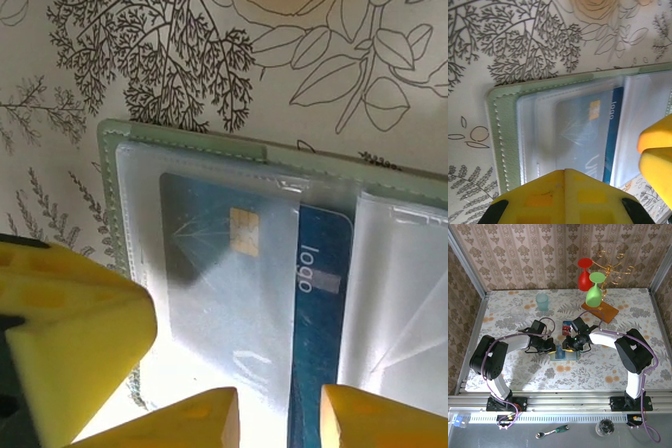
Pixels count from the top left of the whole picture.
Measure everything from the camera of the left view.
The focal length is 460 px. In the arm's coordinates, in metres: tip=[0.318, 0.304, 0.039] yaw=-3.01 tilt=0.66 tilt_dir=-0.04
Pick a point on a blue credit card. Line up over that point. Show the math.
Blue credit card: pixel (320, 339)
Spot straight below the gripper: (338, 355)
Offset right in the picture ~ -0.005 m
Offset up in the picture ~ 0.002 m
Picture right, in the arm's axes = (cos(yaw), sin(yaw)) = (cos(-3.01), sin(-3.01)) = (-0.991, -0.131)
Picture up, in the arm's axes = (-sin(yaw), cos(yaw)) = (0.131, -0.991)
Move = offset right * picture right + offset up * picture up = -0.005 * (-0.991, -0.131) + 0.002 * (0.131, -0.991) = (0.005, -0.001) m
Target = tip + move = (0.318, 0.304) + (0.005, -0.001) = (0.323, 0.303) m
Length of the move = sqrt(0.005**2 + (-0.001)**2) = 0.005 m
Lined up already (within 0.02 m)? 0.005 < 0.02, so yes
